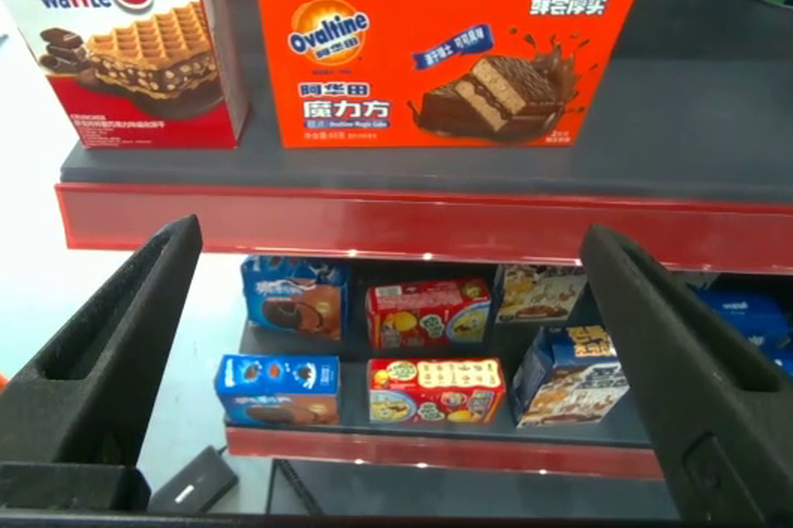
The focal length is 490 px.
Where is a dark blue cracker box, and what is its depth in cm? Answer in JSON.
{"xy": [273, 388], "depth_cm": 51.9}
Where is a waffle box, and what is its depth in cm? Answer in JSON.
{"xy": [409, 66], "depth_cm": 24.0}
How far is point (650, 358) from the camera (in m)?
0.097
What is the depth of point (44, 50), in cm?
23.8
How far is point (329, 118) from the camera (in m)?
0.264
